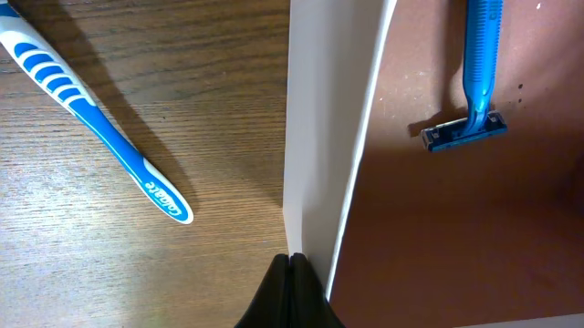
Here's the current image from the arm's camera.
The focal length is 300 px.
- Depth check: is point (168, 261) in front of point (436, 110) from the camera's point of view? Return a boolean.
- False
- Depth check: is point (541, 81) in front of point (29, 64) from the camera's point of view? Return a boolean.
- False
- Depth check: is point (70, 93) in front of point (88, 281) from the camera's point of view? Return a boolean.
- True
